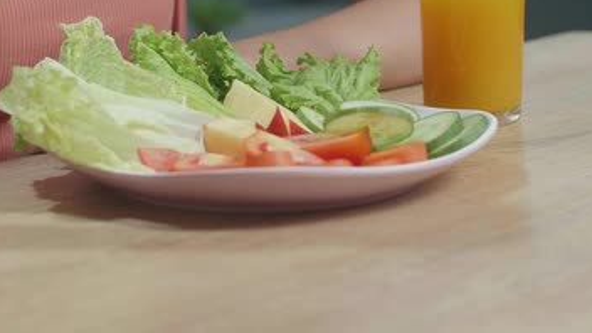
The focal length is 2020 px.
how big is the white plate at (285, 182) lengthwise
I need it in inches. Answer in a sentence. It measures roughly 8.8 in.
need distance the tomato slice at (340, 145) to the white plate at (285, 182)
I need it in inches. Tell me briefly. Looks like 2.2 in.
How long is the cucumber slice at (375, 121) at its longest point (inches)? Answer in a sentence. I make the cucumber slice at (375, 121) about 1.8 in.
